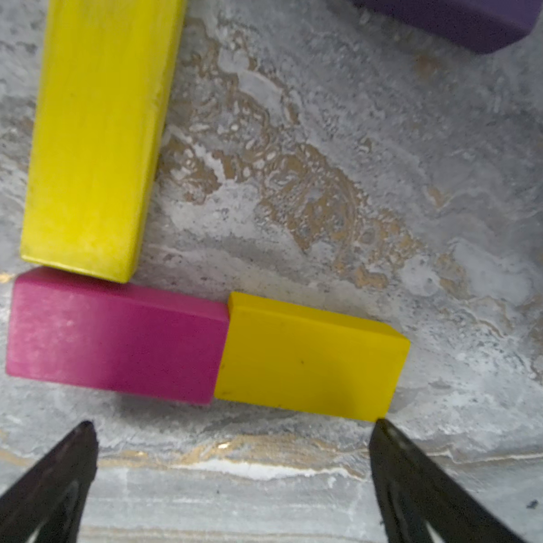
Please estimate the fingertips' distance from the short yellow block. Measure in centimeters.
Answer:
I'd put it at 3.3 cm.
